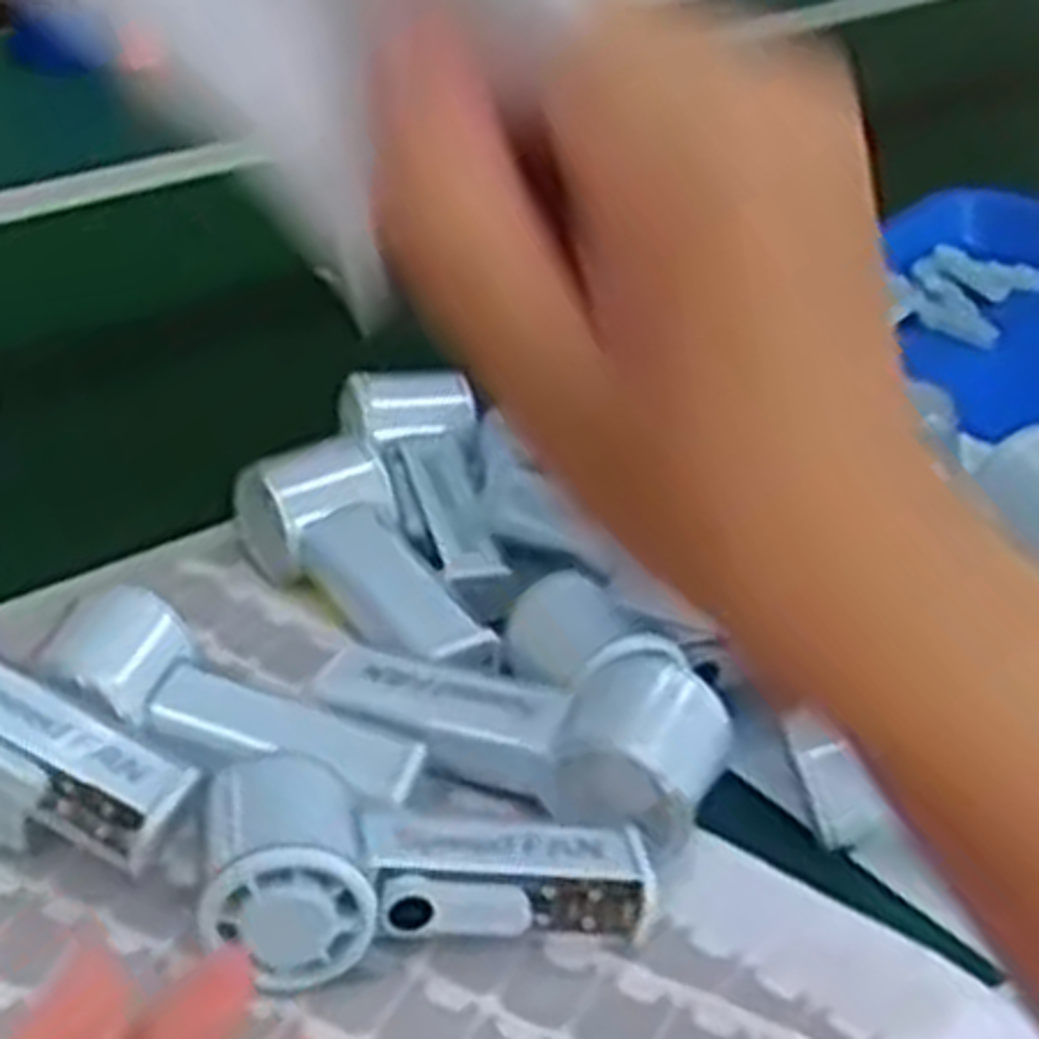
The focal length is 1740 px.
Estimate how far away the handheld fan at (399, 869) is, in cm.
59.9
